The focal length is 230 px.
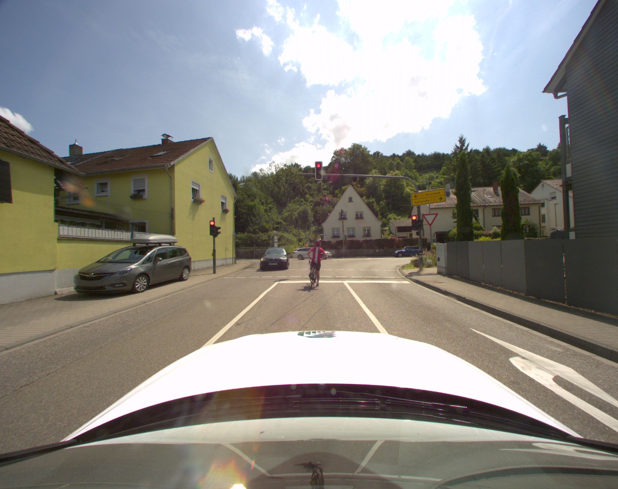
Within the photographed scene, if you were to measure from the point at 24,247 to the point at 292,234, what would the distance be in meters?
45.5

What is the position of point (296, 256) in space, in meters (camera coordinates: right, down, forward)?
(-2.01, 1.56, 27.03)

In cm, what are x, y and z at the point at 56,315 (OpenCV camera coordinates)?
(-605, 167, 545)

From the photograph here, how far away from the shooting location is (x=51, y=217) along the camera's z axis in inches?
292

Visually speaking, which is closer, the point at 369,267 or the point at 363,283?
the point at 363,283

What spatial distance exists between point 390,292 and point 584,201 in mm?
6953

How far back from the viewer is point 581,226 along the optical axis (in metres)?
7.59

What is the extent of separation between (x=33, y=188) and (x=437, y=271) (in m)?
15.7

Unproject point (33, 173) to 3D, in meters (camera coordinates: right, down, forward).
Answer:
(-8.47, -2.06, 6.99)

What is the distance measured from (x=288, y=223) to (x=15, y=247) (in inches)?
1995

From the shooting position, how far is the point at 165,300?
6972 mm

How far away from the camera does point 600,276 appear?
14.5 ft

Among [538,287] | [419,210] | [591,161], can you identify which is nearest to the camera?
[538,287]

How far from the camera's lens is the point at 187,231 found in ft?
47.3

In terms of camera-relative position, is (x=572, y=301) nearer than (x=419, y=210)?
Yes

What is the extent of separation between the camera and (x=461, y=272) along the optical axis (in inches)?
355

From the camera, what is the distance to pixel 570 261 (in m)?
4.92

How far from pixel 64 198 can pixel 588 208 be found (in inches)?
682

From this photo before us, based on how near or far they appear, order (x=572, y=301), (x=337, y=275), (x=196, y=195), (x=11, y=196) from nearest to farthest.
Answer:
(x=572, y=301) < (x=11, y=196) < (x=337, y=275) < (x=196, y=195)

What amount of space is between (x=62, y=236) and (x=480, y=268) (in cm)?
1420

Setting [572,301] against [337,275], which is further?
[337,275]

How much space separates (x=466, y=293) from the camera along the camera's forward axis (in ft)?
21.3

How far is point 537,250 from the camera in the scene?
5658 millimetres
